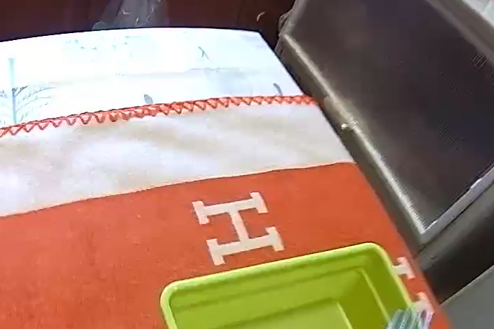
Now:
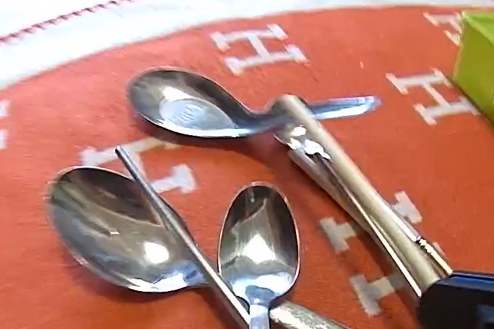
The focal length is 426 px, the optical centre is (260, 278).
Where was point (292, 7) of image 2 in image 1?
[10, 207]
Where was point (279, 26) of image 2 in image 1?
out of view
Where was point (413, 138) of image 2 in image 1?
out of view
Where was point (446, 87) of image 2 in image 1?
out of view
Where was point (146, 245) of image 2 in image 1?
out of view
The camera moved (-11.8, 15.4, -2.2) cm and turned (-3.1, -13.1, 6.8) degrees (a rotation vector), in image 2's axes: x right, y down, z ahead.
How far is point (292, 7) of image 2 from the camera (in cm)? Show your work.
Match in image 1: (10, 207)
Lens distortion: too large to triangulate
Depth by eye ≈ 25.7 cm
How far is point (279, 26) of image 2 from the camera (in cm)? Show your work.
Match in image 1: out of view, so can't triangulate
Depth by eye ≈ 24.2 cm
